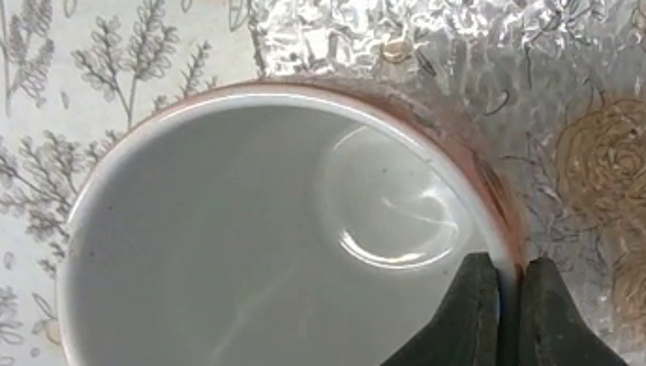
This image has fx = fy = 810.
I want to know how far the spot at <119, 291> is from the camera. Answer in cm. Its depth is about 16.3 centimeters.
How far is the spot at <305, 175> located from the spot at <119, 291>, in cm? Best guess: 5.6 centimeters.
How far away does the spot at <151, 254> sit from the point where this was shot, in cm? 16.8 centimeters, roughly.
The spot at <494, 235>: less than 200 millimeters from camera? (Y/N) Y
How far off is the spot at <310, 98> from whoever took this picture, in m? Looks like 0.138 meters.
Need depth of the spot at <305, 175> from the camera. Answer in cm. Roughly 20.3 centimeters.
